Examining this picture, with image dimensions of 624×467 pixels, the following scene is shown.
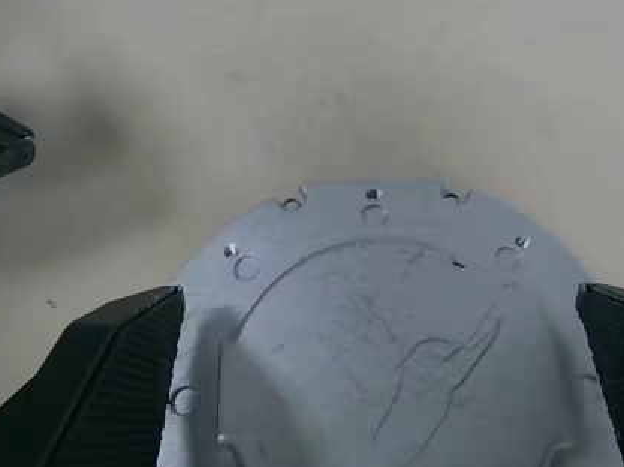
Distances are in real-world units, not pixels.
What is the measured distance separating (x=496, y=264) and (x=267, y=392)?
0.157 ft

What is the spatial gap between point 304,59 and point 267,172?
56mm

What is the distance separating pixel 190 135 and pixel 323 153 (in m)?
0.05

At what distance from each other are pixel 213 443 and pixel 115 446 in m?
0.03

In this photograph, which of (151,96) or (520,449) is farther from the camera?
(151,96)

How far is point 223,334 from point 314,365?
18 millimetres

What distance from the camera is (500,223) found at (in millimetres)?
114

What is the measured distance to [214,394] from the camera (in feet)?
0.34

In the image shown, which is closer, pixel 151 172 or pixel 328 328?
pixel 328 328

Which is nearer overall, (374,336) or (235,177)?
(374,336)

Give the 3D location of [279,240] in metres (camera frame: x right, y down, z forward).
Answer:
(-0.006, 0.001, 0.116)

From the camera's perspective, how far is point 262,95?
0.694 ft

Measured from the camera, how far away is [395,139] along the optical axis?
0.635ft

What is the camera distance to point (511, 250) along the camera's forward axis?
0.11 m

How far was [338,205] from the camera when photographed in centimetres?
11.9

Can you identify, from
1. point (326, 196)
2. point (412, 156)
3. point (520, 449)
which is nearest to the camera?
point (520, 449)

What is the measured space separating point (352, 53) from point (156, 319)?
0.16m

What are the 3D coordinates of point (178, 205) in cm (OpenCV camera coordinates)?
(-4.2, -0.9, 18.5)

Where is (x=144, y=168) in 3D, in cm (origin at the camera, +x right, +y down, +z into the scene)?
(-5.5, -2.1, 19.5)

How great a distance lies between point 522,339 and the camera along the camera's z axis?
100 millimetres

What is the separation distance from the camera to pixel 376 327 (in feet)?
0.34

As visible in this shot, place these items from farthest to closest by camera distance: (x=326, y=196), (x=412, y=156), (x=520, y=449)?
(x=412, y=156) > (x=326, y=196) > (x=520, y=449)

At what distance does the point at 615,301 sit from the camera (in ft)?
0.30
